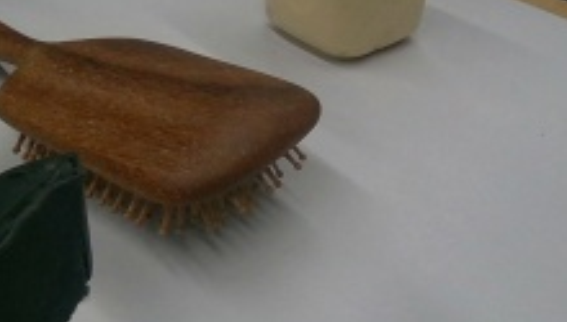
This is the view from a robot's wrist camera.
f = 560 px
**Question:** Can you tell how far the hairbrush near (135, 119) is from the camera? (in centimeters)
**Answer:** 19.2 cm

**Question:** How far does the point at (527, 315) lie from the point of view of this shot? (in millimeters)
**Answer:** 197 mm

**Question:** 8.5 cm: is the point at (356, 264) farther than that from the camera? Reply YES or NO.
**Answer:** YES

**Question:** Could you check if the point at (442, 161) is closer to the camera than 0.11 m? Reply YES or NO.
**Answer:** NO

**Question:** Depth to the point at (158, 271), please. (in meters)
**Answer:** 0.202 m

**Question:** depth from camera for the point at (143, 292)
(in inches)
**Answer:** 7.7 in

